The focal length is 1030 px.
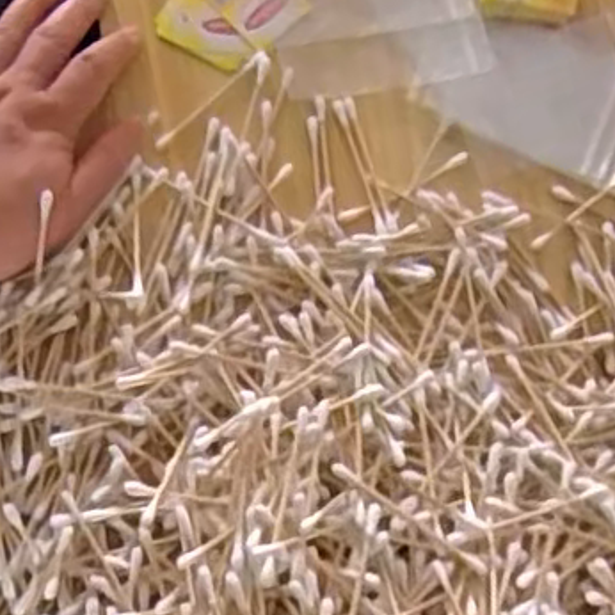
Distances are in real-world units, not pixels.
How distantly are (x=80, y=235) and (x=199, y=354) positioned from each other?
0.079 metres

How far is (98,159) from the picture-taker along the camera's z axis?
467 millimetres

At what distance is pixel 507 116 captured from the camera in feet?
1.705

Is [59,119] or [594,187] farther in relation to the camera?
[594,187]

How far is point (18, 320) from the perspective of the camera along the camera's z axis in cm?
44.4

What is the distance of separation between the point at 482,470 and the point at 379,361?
6.3 cm

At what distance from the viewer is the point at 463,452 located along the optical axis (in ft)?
1.491

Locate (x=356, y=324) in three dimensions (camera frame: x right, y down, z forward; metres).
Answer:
(0.021, 0.007, 0.459)

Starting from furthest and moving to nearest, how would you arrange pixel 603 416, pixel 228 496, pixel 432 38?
pixel 432 38 > pixel 603 416 > pixel 228 496

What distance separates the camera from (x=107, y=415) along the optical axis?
17.35 inches

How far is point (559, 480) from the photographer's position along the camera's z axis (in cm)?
46.0

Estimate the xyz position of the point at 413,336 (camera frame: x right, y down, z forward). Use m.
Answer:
(0.048, 0.013, 0.485)

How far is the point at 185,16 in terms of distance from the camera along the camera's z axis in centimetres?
51.3

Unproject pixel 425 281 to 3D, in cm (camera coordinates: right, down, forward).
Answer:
(5.4, -1.2, 48.9)

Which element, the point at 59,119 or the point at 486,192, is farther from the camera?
the point at 486,192

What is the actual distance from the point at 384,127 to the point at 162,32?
0.397ft

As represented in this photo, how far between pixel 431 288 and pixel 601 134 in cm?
11.9

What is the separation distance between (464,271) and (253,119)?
125 millimetres

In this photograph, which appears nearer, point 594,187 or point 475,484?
point 475,484

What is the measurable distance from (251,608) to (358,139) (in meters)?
0.231

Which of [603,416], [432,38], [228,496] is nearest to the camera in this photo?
[228,496]

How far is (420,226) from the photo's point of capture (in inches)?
19.60

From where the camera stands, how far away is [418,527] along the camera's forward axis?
1.413 feet
